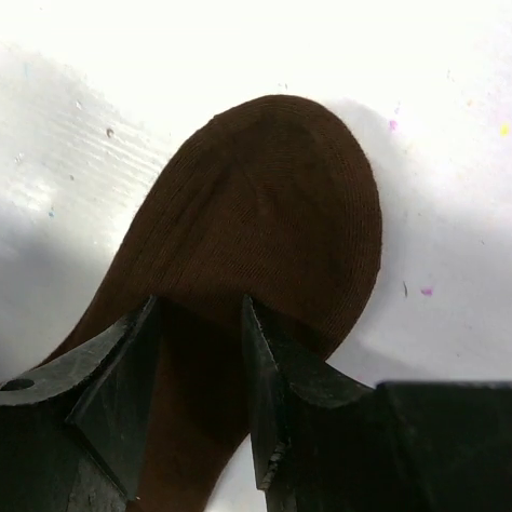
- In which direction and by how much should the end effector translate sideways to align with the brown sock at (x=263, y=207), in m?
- right: 0.021 metres
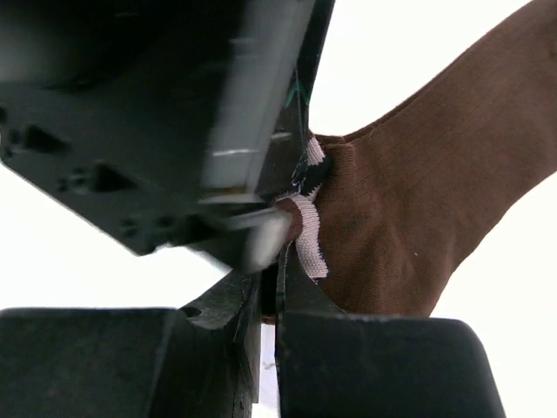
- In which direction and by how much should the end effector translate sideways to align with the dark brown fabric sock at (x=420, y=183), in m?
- right: 0.072 metres
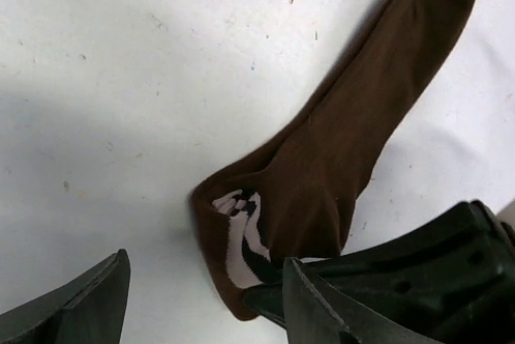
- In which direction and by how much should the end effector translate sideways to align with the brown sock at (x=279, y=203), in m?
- right: 0.038 metres
